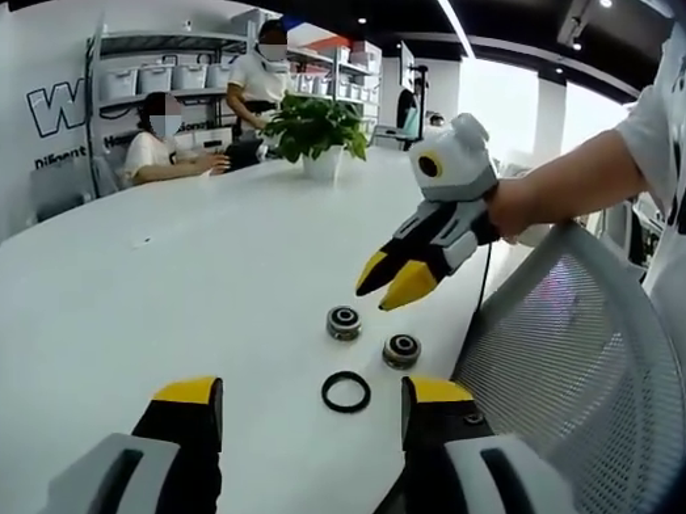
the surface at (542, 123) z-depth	3538 mm
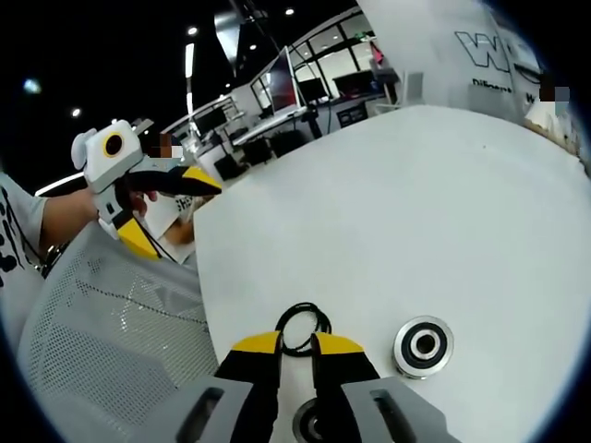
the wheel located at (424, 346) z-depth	86 mm
